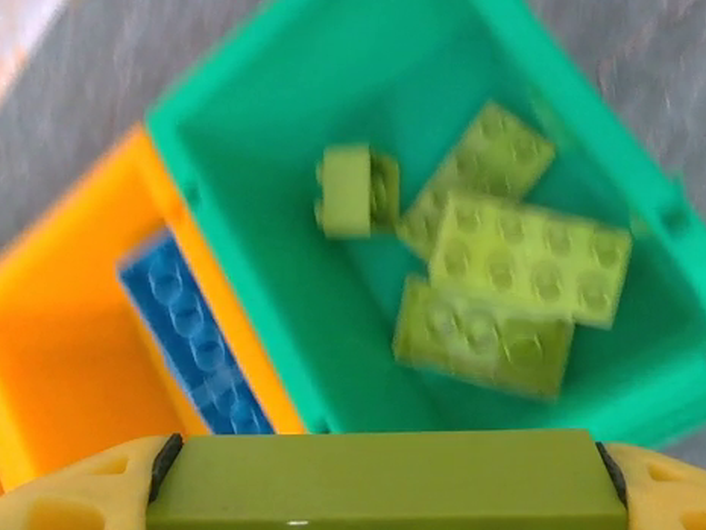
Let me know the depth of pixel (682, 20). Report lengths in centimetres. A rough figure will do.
20 centimetres
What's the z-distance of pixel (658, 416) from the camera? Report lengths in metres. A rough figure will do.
0.17 metres
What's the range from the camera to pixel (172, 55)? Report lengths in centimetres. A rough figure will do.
31 centimetres
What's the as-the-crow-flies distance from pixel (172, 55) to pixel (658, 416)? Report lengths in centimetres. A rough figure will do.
27 centimetres
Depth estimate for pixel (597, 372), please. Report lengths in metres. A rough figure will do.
0.21 metres
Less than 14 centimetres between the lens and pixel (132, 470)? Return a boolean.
true
